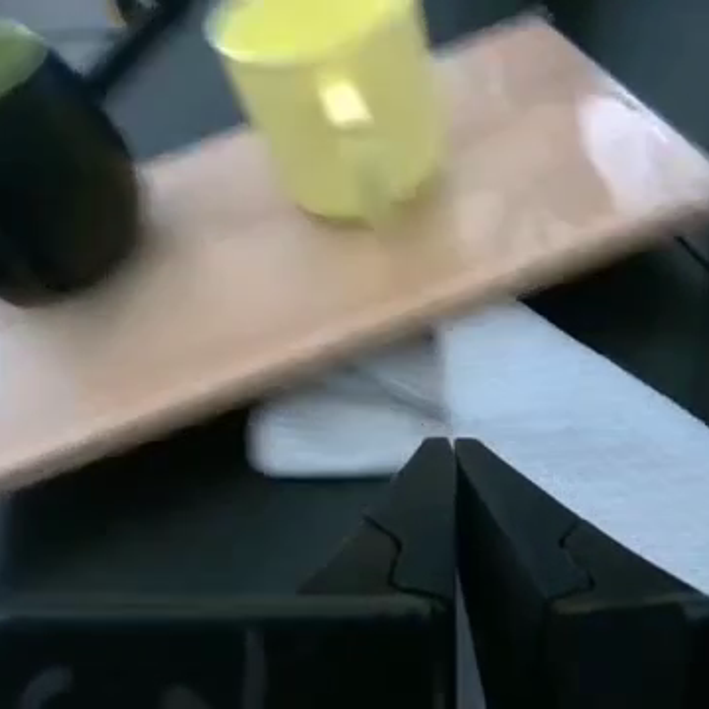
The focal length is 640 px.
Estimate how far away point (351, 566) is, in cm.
6.4
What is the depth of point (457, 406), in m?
0.26
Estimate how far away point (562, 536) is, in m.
0.07
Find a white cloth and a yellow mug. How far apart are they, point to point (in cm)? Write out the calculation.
White cloth: pixel (501, 385), depth: about 25.9 cm
Yellow mug: pixel (325, 58), depth: about 23.6 cm
Gap across the image: about 14.0 cm
Depth gap = 25.9 - 23.6 = 2.3 cm
Total distance = sqrt(gap across the image^2 + depth gap^2) = sqrt(14.0^2 + 2.3^2) = 14.2 cm
